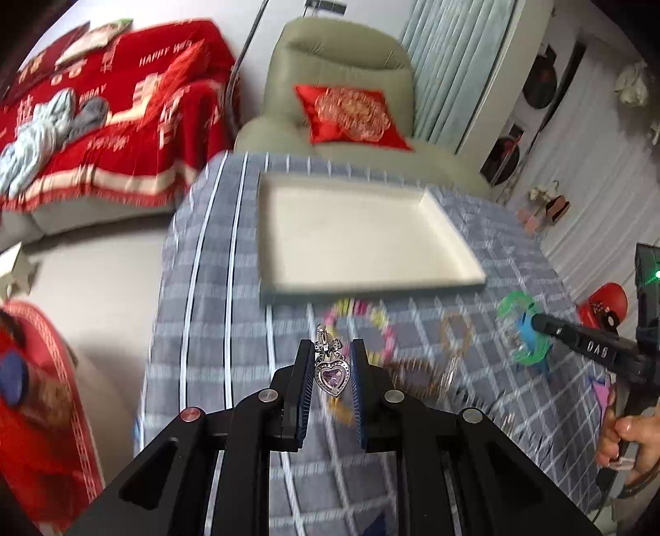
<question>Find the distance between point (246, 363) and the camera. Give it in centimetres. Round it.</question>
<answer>The camera is 20cm from point (246, 363).</answer>
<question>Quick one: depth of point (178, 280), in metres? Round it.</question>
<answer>Looks like 0.22m.</answer>
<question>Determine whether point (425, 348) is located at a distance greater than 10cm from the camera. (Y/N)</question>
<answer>Y.</answer>
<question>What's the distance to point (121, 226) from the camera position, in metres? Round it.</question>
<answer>Point (121, 226) sits about 0.90m away.</answer>
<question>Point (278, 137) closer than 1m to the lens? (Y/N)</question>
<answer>Y.</answer>
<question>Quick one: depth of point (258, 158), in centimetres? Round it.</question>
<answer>Maybe 41cm.</answer>
